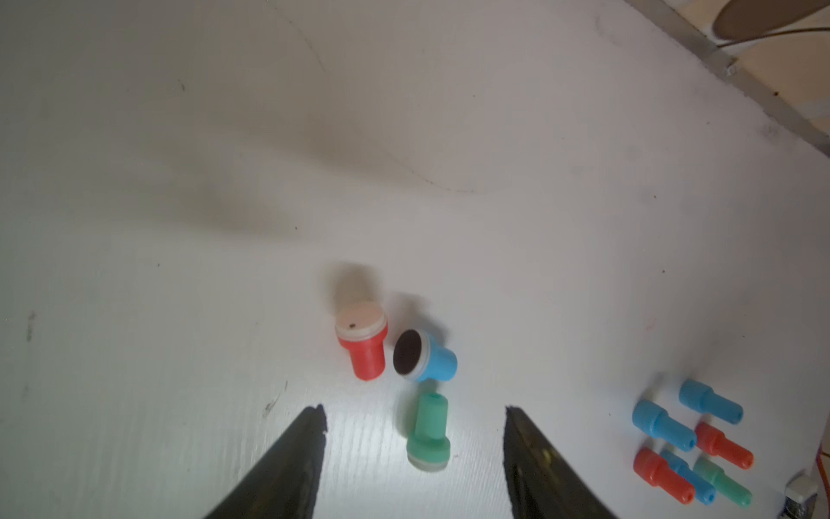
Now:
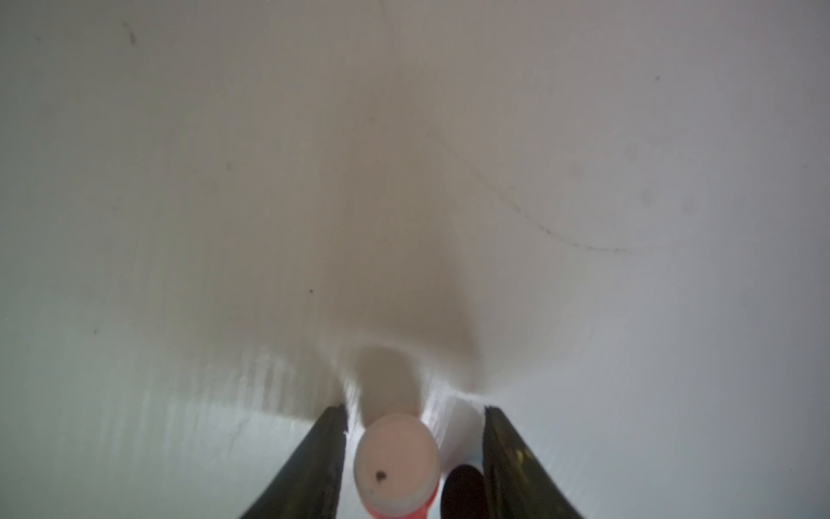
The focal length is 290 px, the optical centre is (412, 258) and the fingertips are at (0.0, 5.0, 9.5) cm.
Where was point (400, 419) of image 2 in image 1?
[361, 300]
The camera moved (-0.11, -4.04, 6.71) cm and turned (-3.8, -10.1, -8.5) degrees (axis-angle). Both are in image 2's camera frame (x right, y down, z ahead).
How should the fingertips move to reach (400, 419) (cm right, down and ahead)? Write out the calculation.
Match in image 1: (361, 300)
Lens distortion: small
Corrected for the turn = (361, 300) rotated by (3.8, 10.1, 8.5) degrees = (409, 276)
Disparity in y = 276 - 419 = -143 px
Pixels from centre = 276 - 258 = 18 px
Depth = (focal length * move down - pixels from centre * move ahead) / disparity = (290 * (-4.04) - 18 * 6.71) / (-143) = (-1171.6 - 120.78) / (-143) = -1292.38 / (-143) = 9.0 cm
Right of the camera ≈ -0.4 cm
Down from the camera ≈ 4.7 cm
From the fingertips = (right, down, depth) - fingertips = (-0.4, 4.7, 9.0) - (0.0, 5.0, 9.5) = (-0.4, -0.3, -0.5) cm
Between the fingers? yes
